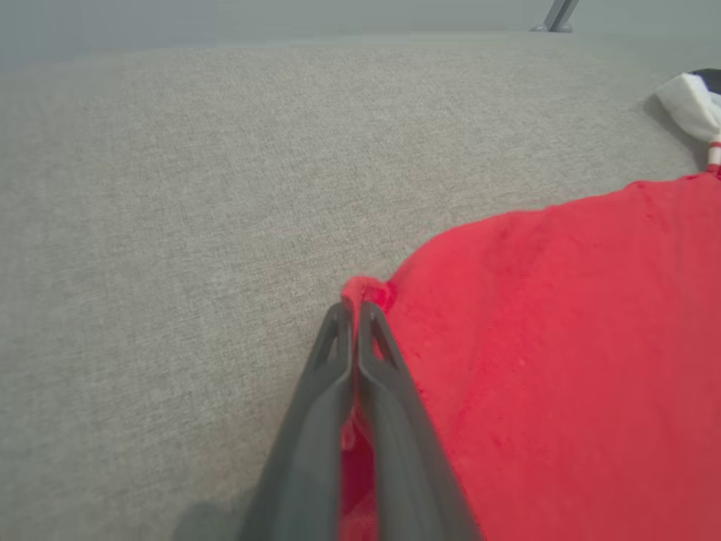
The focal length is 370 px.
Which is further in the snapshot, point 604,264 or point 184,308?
point 604,264

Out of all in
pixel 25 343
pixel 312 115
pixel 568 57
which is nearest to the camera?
pixel 25 343

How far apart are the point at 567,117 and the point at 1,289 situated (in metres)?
0.290

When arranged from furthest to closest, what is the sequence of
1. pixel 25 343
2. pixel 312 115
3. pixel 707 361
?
pixel 312 115, pixel 707 361, pixel 25 343

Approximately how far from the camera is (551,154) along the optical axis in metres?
0.203

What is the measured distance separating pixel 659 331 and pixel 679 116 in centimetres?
19.3

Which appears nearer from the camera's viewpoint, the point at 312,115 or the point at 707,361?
the point at 707,361

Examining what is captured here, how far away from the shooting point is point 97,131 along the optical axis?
16.7 centimetres

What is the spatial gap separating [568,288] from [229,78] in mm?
203

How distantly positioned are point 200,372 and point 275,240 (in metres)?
0.055

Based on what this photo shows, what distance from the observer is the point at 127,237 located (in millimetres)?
137

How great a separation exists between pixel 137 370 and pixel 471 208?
0.474 feet

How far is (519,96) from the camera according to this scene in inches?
9.22

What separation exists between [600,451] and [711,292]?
9.9 centimetres

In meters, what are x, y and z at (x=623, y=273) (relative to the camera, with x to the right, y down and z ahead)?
(0.111, 0.002, 0.155)

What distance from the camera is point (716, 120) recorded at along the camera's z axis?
0.738 feet

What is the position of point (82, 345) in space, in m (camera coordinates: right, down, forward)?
(-0.087, 0.023, 0.115)

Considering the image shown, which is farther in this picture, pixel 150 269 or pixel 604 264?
pixel 604 264

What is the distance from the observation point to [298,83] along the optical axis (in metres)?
0.210

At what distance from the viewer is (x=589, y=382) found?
127mm

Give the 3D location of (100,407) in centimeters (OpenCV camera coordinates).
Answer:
(-7.5, 4.0, 10.6)

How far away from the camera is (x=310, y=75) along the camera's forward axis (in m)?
0.217

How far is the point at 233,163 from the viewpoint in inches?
6.52
